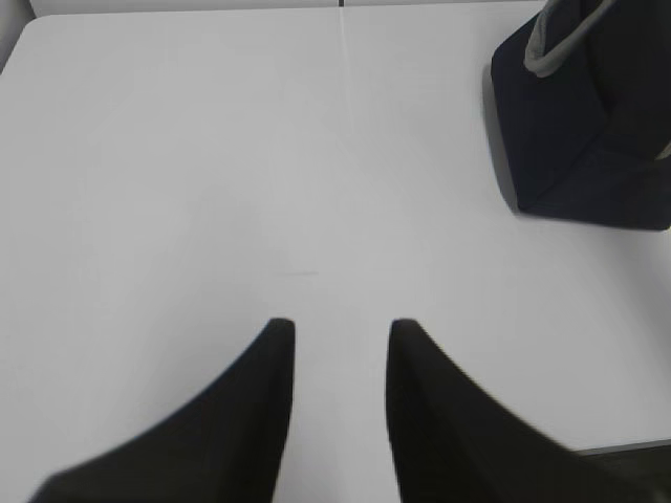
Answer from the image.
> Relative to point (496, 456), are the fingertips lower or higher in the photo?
In the photo, the fingertips appear higher than point (496, 456).
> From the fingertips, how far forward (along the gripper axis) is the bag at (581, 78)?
Projected onto the approach axis, the distance from the fingertips to the bag at (581, 78) comes to 13.2 in.
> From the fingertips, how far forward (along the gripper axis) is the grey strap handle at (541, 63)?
Projected onto the approach axis, the distance from the fingertips to the grey strap handle at (541, 63) comes to 15.0 in.
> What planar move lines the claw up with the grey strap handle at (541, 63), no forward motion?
Aiming the tool tip at the grey strap handle at (541, 63) without moving forward requires 7.0 in to the right and 1.9 in up.
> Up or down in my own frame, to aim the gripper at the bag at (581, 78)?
In the gripper's own frame, the vertical direction toward the bag at (581, 78) is up.
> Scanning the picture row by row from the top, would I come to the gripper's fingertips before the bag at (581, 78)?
No.
